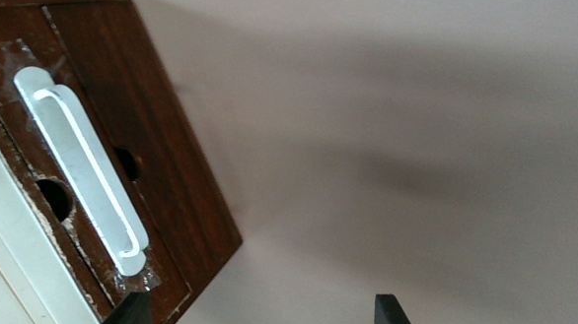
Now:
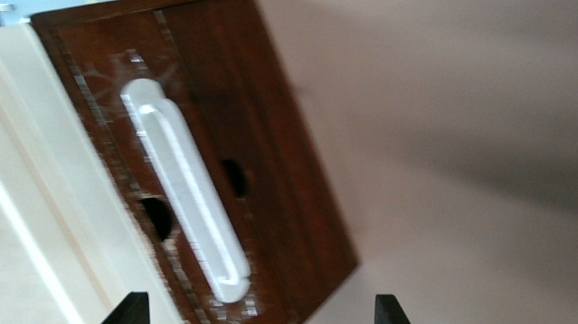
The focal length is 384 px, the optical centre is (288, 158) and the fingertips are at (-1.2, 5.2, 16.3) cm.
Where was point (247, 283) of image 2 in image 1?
[144, 257]
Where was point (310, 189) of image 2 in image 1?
[195, 175]
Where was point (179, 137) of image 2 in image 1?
[77, 121]
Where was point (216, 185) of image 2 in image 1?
[114, 167]
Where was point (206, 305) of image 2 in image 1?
[106, 280]
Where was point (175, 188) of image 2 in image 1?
[70, 170]
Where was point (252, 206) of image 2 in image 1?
[144, 188]
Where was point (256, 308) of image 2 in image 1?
[154, 281]
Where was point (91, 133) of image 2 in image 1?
out of view
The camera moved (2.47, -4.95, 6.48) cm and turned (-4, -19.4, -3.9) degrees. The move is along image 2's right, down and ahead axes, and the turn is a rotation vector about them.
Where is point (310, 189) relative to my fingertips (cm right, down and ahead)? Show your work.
Same point in image 1: (195, 175)
Lens distortion: small
Corrected for the turn = (195, 175) rotated by (4, 19.4, 3.9) degrees = (327, 146)
Shift in y = 146 - 189 = -43 px
Pixels from centre = 146 - 158 = -12 px
Depth = (focal length * move down - pixels from centre * move ahead) / shift = (384 * (-4.95) - (-12) * 6.48) / (-43) = (-1900.8 - (-77.76)) / (-43) = -1823.04 / (-43) = 42.4 cm
Right of the camera = (x - centre x) * depth / focal length = (310 - 288) * 42.4 / 384 = 2.4 cm
Down from the camera = (y - centre y) * depth / focal length = (189 - 158) * 42.4 / 384 = 3.4 cm
From the fingertips = (right, down, depth) - fingertips = (2.4, 3.4, 42.4) - (-1.2, 5.2, 16.3) = (3.6, -1.8, 26.1) cm
If I closed now, would that point be between the fingertips? no
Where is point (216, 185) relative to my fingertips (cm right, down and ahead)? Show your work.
Same point in image 1: (114, 167)
Lens distortion: small
Corrected for the turn = (114, 167) rotated by (4, 19.4, 3.9) degrees = (255, 134)
Shift in y = 134 - 185 = -51 px
Pixels from centre = 134 - 158 = -24 px
Depth = (focal length * move down - pixels from centre * move ahead) / shift = (384 * (-4.95) - (-24) * 6.48) / (-51) = (-1900.8 - (-155.52)) / (-51) = -1745.28 / (-51) = 34.2 cm
Right of the camera = (x - centre x) * depth / focal length = (216 - 288) * 34.2 / 384 = -6.4 cm
Down from the camera = (y - centre y) * depth / focal length = (185 - 158) * 34.2 / 384 = 2.4 cm
From the fingertips = (right, down, depth) - fingertips = (-6.4, 2.4, 34.2) - (-1.2, 5.2, 16.3) = (-5.2, -2.8, 17.9) cm
If I closed now, would that point be between the fingertips? no
